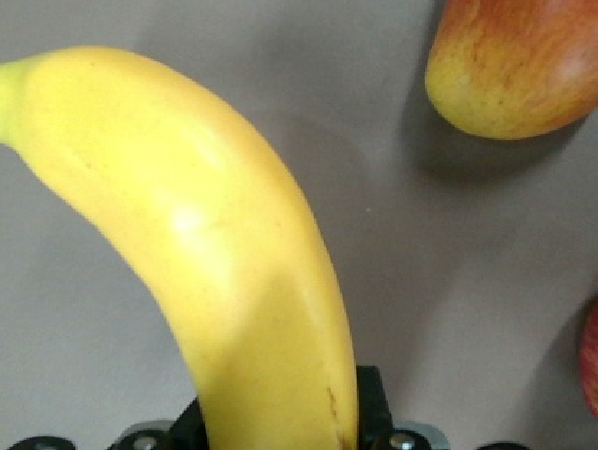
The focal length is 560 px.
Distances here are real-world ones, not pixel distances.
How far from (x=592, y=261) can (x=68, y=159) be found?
17.7cm

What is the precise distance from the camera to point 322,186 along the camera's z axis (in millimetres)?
209

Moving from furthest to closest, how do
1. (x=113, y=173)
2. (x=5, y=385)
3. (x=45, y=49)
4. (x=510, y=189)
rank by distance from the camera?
(x=5, y=385), (x=45, y=49), (x=510, y=189), (x=113, y=173)

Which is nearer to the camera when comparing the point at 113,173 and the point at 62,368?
the point at 113,173

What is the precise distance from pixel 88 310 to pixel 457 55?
0.172m

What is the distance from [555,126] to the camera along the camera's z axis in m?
0.162

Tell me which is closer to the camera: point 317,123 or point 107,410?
point 317,123

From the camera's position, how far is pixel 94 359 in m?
0.234

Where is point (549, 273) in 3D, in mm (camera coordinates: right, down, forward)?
(92, 18, 200)

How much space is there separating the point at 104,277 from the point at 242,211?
0.465ft

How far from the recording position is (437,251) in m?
0.205

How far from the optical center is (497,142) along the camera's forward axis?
0.197 metres

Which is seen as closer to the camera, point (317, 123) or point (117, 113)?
point (117, 113)

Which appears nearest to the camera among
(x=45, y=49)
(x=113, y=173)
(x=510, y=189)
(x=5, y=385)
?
(x=113, y=173)

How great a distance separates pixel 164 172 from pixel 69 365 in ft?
0.533

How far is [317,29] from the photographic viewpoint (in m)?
0.202

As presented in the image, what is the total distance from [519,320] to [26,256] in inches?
7.71

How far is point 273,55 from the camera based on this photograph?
20.6 cm

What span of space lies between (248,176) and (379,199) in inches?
4.19

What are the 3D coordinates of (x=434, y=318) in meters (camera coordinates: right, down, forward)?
(0.051, 0.035, 0.209)

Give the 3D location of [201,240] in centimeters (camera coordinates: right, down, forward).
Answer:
(-1.8, 0.3, 10.5)

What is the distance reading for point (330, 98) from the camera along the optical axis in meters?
0.204

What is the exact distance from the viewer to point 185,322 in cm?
11.1
